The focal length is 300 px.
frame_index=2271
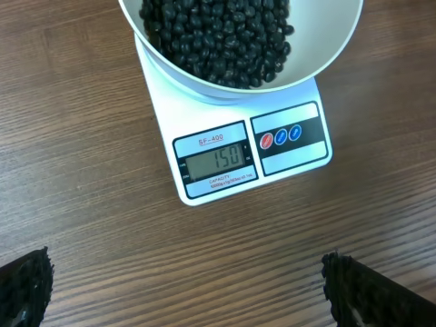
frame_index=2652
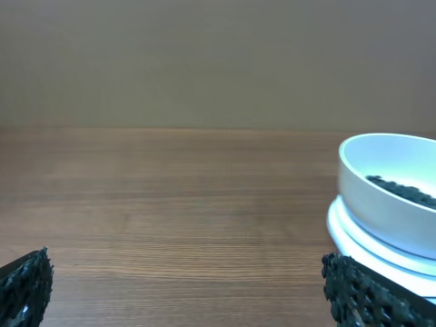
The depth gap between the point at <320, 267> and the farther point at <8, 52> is 0.203 meters.
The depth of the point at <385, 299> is 0.073 meters.
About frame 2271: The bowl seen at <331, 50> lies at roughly 0.204 meters from the camera.
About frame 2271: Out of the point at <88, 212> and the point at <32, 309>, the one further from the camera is the point at <88, 212>.
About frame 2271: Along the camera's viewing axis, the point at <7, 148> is 0.246 meters out.
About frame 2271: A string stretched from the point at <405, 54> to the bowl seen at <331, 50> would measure 0.186 meters.
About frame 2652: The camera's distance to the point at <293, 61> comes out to 0.570 meters.
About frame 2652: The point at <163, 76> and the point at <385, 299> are 0.553 meters apart.
